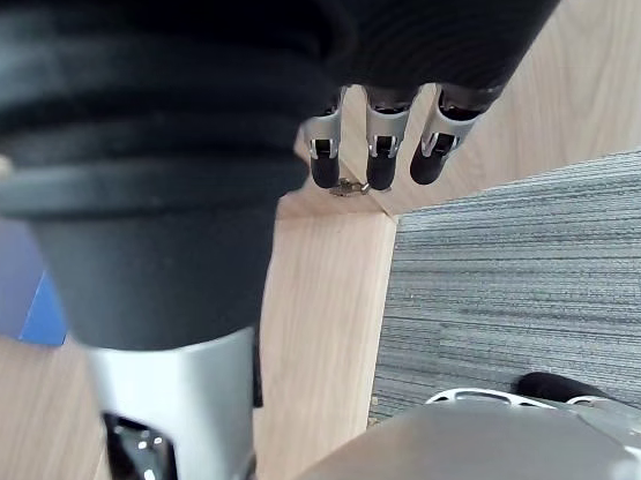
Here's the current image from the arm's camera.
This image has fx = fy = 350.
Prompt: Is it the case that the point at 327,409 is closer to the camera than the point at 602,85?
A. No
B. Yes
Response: A. No

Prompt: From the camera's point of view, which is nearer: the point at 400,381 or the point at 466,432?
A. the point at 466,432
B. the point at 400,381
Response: A. the point at 466,432

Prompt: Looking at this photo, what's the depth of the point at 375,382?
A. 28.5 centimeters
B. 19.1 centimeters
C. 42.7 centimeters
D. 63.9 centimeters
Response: D. 63.9 centimeters

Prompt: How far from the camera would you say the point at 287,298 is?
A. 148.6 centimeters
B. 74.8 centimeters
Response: B. 74.8 centimeters

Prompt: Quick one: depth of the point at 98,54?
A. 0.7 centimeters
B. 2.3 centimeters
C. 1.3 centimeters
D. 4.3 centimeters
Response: D. 4.3 centimeters

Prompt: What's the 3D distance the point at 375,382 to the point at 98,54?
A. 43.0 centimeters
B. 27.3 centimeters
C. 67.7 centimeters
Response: C. 67.7 centimeters

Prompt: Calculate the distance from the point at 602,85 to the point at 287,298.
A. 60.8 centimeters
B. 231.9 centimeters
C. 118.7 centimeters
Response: A. 60.8 centimeters

